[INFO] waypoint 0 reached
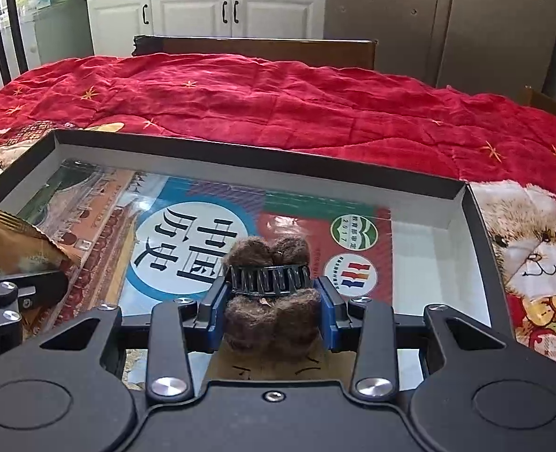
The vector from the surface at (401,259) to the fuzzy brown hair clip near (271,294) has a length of 10cm.
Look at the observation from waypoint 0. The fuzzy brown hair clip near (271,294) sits 13cm from the camera.
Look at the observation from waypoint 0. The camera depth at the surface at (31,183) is 23cm.
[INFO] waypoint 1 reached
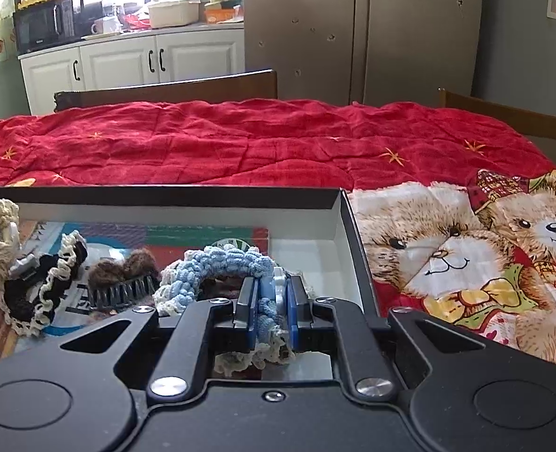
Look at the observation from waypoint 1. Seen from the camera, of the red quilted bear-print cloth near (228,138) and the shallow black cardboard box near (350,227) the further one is the red quilted bear-print cloth.
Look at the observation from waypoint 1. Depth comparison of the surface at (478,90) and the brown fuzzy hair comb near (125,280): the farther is the surface at (478,90).
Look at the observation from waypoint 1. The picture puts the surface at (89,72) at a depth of 152cm.
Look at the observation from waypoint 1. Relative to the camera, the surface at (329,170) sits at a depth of 32cm.
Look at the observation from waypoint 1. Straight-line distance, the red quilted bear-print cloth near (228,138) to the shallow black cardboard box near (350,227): 22cm.
